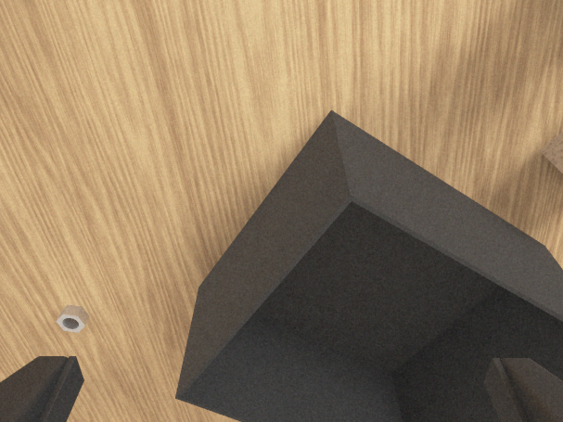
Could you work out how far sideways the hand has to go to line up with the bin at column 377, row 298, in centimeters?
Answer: right: 6 cm
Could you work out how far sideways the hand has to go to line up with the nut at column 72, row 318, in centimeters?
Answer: left: 14 cm
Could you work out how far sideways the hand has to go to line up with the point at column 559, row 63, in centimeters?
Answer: right: 13 cm
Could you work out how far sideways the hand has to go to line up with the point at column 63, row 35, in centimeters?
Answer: left: 10 cm
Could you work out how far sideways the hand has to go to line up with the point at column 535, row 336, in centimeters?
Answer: right: 14 cm
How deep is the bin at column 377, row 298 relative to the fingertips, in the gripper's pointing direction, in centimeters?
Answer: approx. 16 cm
